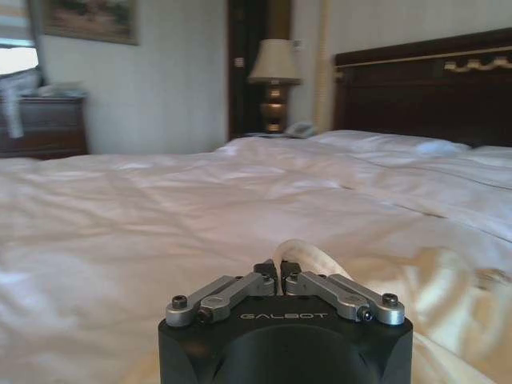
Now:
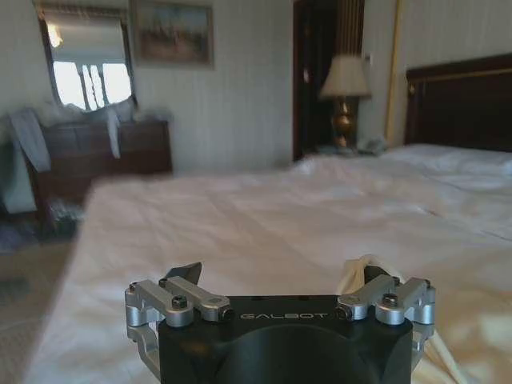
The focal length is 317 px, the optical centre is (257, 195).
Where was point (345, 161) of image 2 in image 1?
[268, 141]
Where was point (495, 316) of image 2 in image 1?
[388, 284]
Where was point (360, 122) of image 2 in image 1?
[290, 109]
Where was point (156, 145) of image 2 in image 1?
[67, 125]
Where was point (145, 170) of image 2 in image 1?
[54, 154]
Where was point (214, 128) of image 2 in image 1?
[140, 110]
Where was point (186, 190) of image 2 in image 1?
[82, 167]
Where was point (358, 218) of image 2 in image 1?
[269, 193]
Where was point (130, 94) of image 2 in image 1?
[35, 64]
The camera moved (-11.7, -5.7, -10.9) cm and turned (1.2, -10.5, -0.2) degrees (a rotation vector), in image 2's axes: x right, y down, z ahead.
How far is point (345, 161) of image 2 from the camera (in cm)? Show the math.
Same point in image 1: (268, 141)
Lens distortion: small
Without the rotation = (268, 141) rotated by (-1.2, 10.5, 0.2) degrees = (327, 147)
Disparity in x = 327 - 345 = -18 px
Pixels from centre = 327 - 257 = 70 px
Depth = (focal length · move right - pixels from centre · move ahead) / disparity = (317 · (-11.7) - 70 · (-10.9)) / (-18) = (-3708.9 - (-763)) / (-18) = -2945.9 / (-18) = 163.7 cm
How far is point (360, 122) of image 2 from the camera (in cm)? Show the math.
Same point in image 1: (290, 109)
Lens distortion: small
Without the rotation = (290, 109) rotated by (-1.2, 10.5, 0.2) degrees = (351, 113)
Disparity in x = 351 - 360 = -9 px, too small to triangulate
Estimated depth ≈ 283.9 cm
